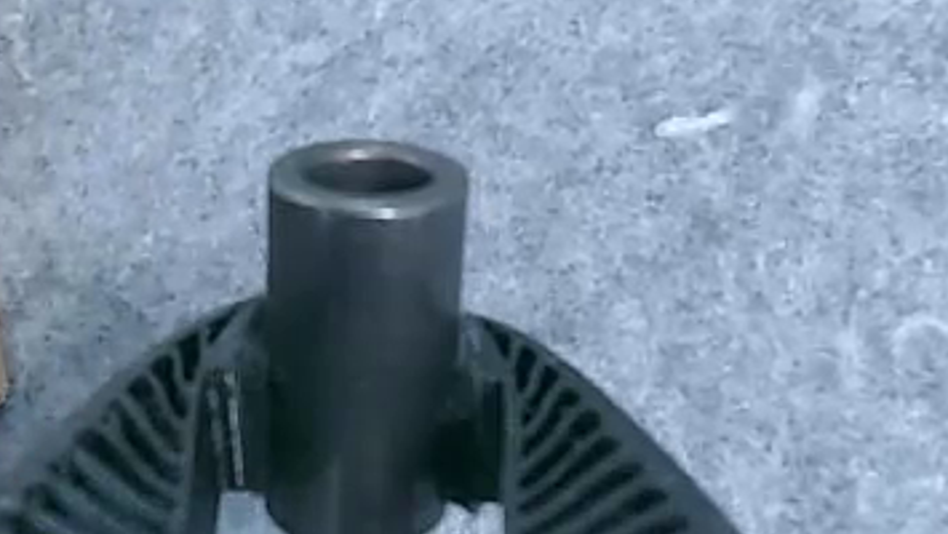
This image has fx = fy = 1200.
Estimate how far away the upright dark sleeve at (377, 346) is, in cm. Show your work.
Actual size ~ 1.9 cm
Opposite edges: (267, 342), (457, 349)
Size in pixels = sqrt((457 - 267)**2 + (349 - 342)**2) = 190 px
Depth = focal length * actual size / size in pixels = 1200 * 1.9 / 190 = 12.0 cm
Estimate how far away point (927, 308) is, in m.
0.193
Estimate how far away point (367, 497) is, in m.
0.119
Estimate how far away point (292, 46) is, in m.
0.231
